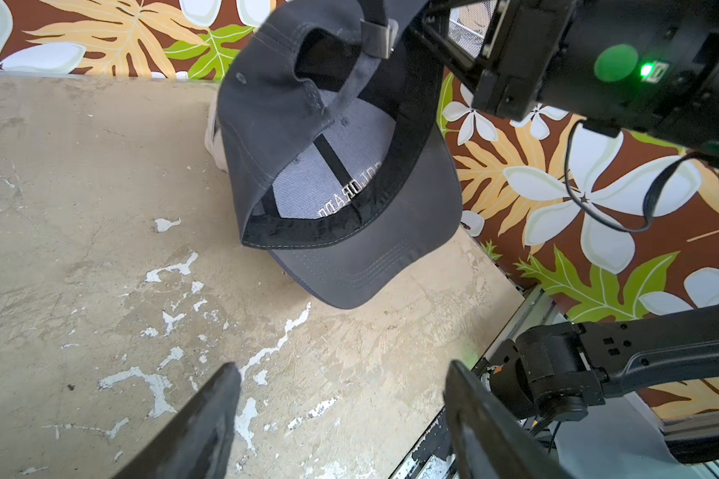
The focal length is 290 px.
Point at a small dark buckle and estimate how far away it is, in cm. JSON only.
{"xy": [378, 35], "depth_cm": 18.1}
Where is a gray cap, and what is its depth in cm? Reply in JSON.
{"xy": [292, 102], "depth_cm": 19.5}
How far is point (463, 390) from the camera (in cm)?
8.3
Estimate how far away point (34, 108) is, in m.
0.421
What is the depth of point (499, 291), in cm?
57.7
